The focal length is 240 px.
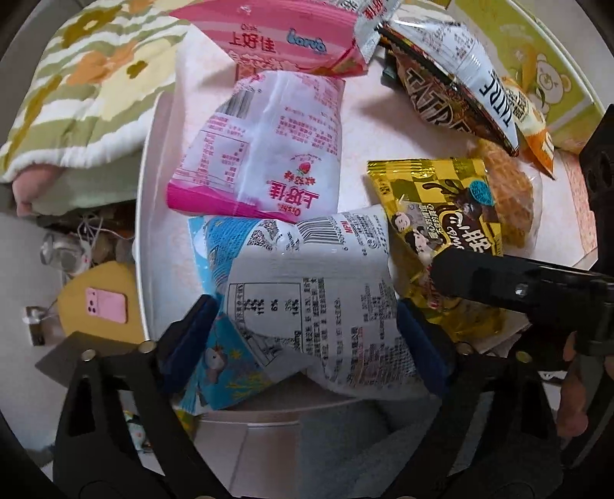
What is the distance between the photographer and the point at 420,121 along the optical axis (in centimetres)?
16.7

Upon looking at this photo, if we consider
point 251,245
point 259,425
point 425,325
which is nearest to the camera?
point 425,325

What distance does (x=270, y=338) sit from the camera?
0.092m

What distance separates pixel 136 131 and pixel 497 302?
506 millimetres

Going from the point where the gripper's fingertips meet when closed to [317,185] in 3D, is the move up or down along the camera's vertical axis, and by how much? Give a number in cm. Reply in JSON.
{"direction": "up", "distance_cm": 6.0}

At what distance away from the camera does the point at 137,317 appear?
427mm

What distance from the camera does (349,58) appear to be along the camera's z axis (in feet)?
0.348

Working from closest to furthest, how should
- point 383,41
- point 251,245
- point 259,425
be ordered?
point 251,245, point 383,41, point 259,425

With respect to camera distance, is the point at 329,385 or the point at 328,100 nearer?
the point at 329,385

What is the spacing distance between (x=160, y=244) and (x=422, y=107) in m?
0.201

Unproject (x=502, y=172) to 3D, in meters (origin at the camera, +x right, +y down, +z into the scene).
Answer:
(0.164, -0.052, 0.143)

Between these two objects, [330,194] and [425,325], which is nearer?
[425,325]

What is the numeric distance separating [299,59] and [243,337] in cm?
15.4

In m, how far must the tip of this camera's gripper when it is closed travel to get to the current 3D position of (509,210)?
0.171

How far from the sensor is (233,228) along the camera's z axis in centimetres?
10.7

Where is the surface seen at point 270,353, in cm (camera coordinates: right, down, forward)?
(-1.6, 5.1, 9.2)

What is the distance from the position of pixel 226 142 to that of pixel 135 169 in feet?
1.610

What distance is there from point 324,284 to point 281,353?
0.036 meters

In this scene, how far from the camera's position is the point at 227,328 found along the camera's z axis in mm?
93

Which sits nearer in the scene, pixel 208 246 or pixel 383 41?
pixel 208 246

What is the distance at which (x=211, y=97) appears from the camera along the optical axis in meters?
0.156

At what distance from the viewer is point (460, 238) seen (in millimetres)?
104

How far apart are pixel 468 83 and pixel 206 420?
111.8 centimetres

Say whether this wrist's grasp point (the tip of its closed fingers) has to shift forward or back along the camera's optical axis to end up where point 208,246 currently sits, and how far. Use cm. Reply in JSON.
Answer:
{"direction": "back", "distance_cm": 2.5}

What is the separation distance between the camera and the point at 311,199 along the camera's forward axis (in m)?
0.119

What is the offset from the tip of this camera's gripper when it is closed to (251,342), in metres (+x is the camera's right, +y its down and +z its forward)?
(-0.024, 0.011, -0.038)

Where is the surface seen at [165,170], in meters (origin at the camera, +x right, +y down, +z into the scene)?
(-0.088, -0.040, 0.124)
